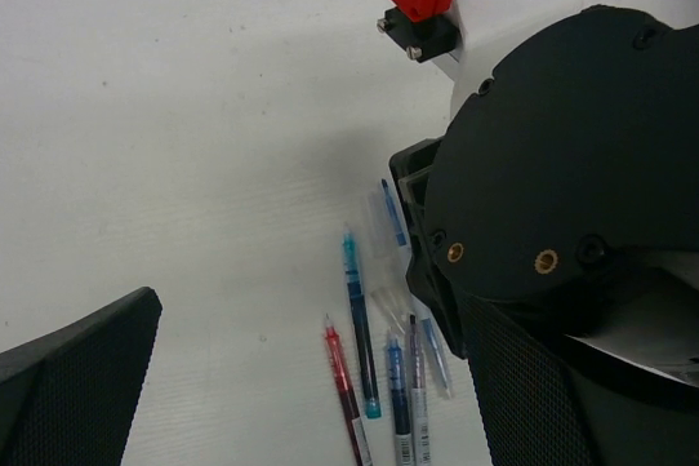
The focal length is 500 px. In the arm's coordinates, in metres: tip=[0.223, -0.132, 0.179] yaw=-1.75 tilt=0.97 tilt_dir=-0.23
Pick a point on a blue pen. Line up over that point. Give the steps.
Blue pen: at (351, 249)
Spot straight below the gripper: (294, 310)
Gap right in the picture ≈ 0.036 m
Gap up in the picture ≈ 0.038 m
Picture right, in the arm's axes = (cos(yaw), sin(yaw)) = (cos(-1.75), sin(-1.75)) = (-0.178, -0.984)
Picture up, in the arm's axes = (-sin(yaw), cos(yaw)) = (0.984, -0.178)
Move = gap right * picture right + gap up * picture up = 0.036 * (-0.178, -0.984) + 0.038 * (0.984, -0.178) = (0.031, -0.042) m
Target = tip + move = (0.223, -0.132) + (0.031, -0.042) = (0.254, -0.174) m
Length of the move = sqrt(0.031^2 + (-0.042)^2) = 0.052 m
Lined up before moving (within 0.02 m)? 0.052 >= 0.02, so no
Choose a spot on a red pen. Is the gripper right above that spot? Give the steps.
Red pen: at (354, 421)
Spot straight below the gripper: (294, 310)
Gap right in the picture ≈ 0.037 m
Gap up in the picture ≈ -0.069 m
Picture right, in the arm's axes = (cos(yaw), sin(yaw)) = (cos(-1.75), sin(-1.75)) = (-0.178, -0.984)
Picture up, in the arm's axes = (-sin(yaw), cos(yaw)) = (0.984, -0.178)
Move = gap right * picture right + gap up * picture up = 0.037 * (-0.178, -0.984) + (-0.069) * (0.984, -0.178) = (-0.074, -0.024) m
Target = tip + move = (0.223, -0.132) + (-0.074, -0.024) = (0.149, -0.156) m
Length of the move = sqrt((-0.074)^2 + (-0.024)^2) = 0.078 m
Lined up (within 0.02 m)? 0.078 >= 0.02, so no
